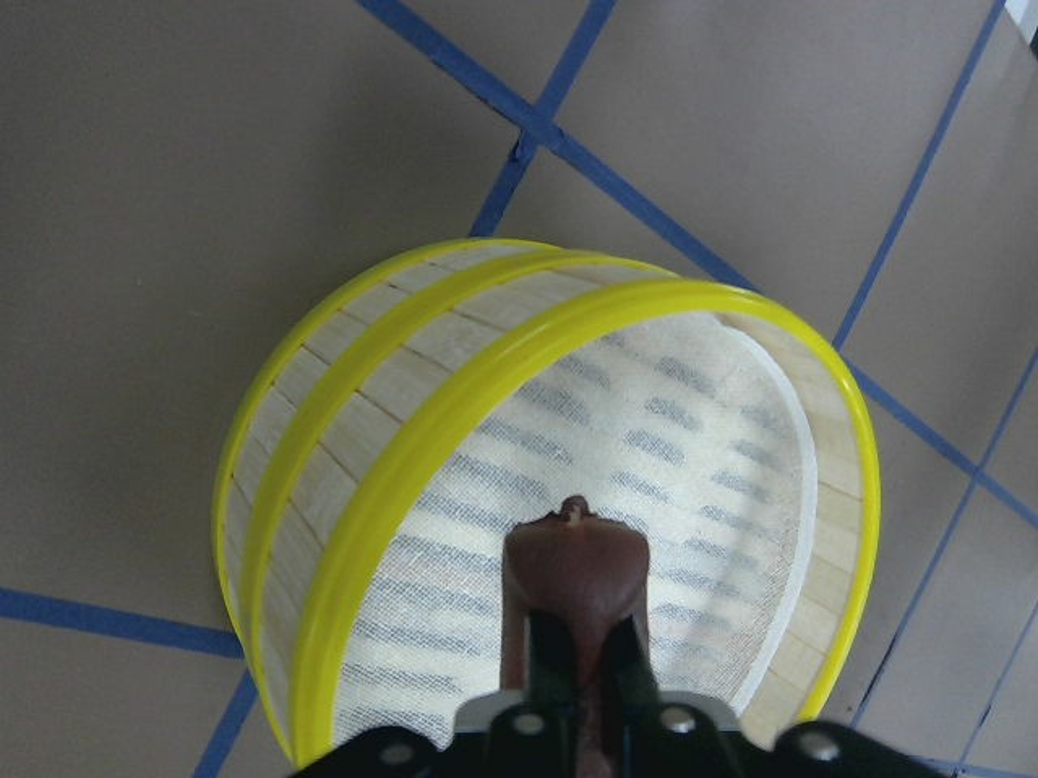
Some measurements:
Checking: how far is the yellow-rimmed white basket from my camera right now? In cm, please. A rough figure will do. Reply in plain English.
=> Somewhere near 18 cm.
